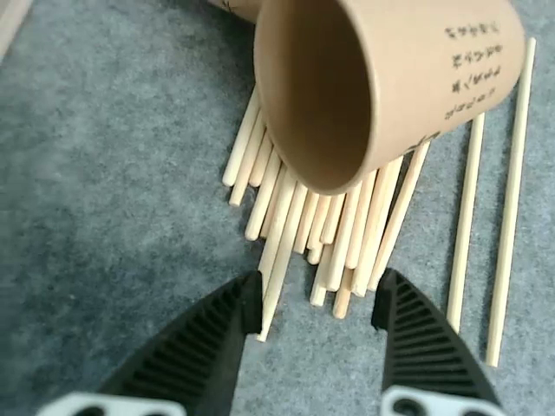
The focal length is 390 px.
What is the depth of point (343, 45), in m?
0.175
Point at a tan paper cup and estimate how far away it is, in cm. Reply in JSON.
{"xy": [378, 93], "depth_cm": 11.0}
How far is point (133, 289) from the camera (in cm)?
15.0
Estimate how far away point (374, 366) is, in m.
0.163
